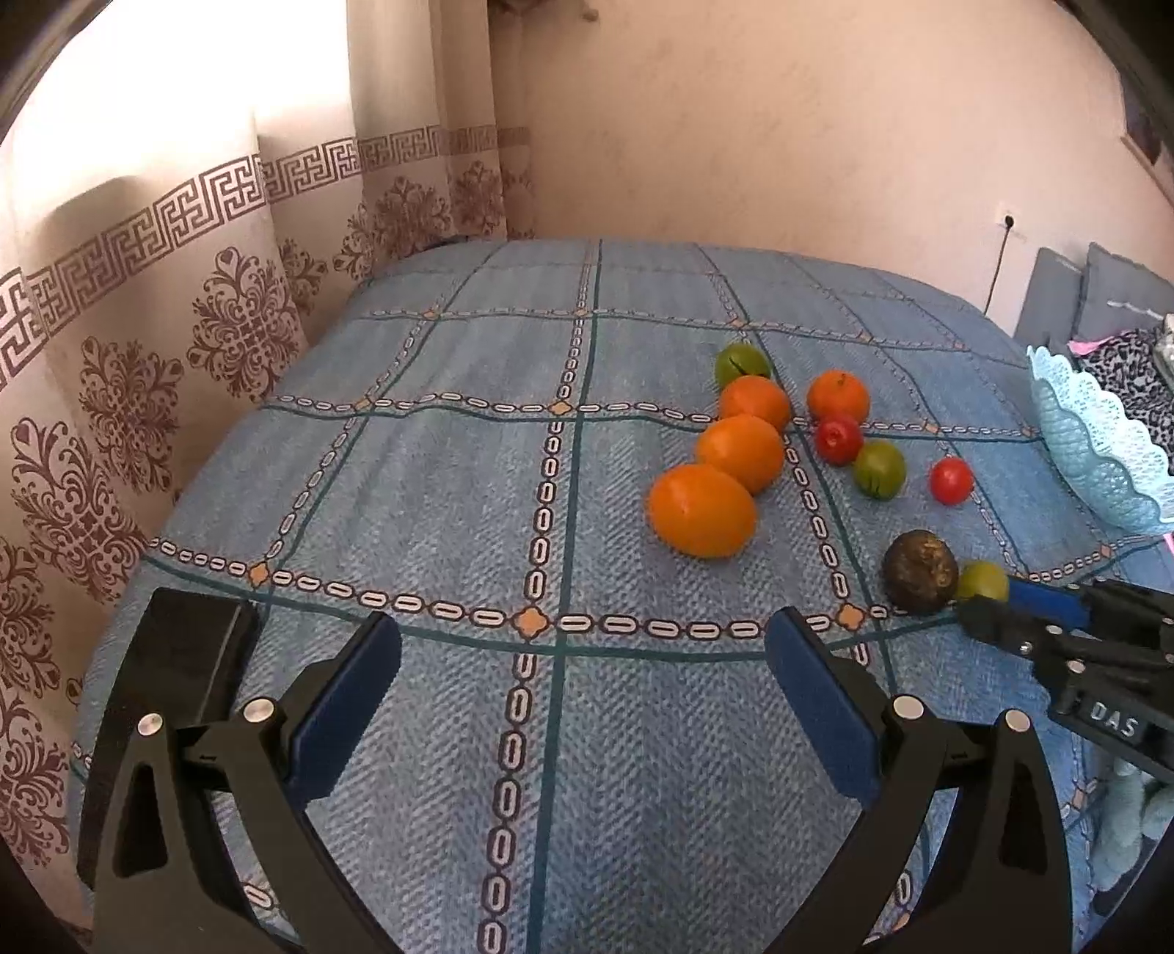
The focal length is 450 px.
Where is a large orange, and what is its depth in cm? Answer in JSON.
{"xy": [698, 508], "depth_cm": 16.4}
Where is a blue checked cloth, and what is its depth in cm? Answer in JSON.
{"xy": [585, 763], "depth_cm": 12.1}
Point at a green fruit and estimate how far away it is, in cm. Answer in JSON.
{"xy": [878, 468], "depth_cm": 18.9}
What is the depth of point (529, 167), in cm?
94.9
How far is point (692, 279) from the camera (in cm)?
40.4
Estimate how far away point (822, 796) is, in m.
0.107
